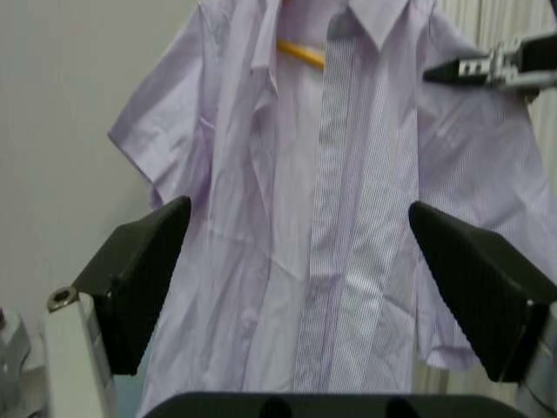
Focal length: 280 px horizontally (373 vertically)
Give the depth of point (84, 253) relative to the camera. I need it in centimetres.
52.4
